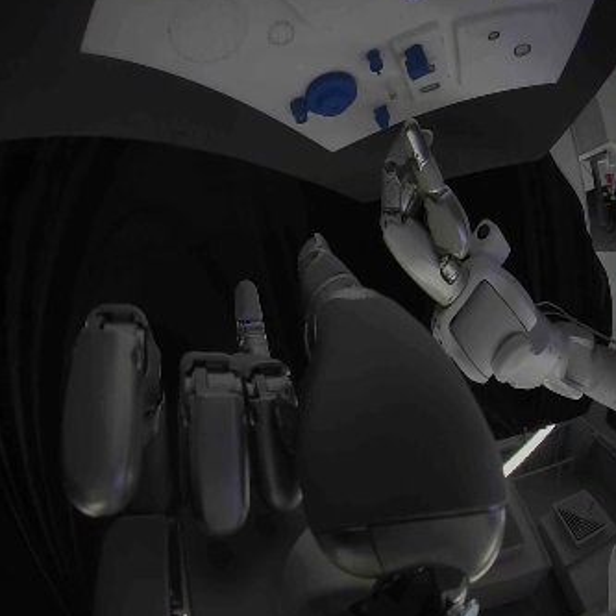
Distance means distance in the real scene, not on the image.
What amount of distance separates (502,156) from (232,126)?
644 mm

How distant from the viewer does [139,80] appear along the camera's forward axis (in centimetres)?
16.4

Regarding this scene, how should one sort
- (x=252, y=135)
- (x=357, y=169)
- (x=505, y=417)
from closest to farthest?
(x=252, y=135) < (x=357, y=169) < (x=505, y=417)

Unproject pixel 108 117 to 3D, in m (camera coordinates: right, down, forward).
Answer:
(-0.209, -0.166, 0.184)

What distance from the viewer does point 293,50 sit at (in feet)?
0.627

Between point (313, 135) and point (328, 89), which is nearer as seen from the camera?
point (328, 89)

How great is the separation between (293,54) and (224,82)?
0.072m

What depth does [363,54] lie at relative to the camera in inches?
8.15

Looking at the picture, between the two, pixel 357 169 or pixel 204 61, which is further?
pixel 357 169

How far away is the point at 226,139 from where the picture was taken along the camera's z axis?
1.042 feet

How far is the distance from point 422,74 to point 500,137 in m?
0.371

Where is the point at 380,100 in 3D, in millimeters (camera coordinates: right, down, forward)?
(99, -229, 292)

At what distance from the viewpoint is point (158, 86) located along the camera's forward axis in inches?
7.13

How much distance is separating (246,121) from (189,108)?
8.2cm

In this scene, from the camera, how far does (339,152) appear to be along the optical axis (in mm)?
446

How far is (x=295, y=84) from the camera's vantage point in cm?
23.8

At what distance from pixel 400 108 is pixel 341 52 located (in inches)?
5.98

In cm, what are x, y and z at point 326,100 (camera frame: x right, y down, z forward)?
(2.2, -19.3, 25.2)

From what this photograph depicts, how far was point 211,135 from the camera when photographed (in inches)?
11.66

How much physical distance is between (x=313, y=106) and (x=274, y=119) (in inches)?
2.57

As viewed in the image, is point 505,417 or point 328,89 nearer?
point 328,89

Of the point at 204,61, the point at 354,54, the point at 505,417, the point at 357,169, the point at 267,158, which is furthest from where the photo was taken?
the point at 505,417

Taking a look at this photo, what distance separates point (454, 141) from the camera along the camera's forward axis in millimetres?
425
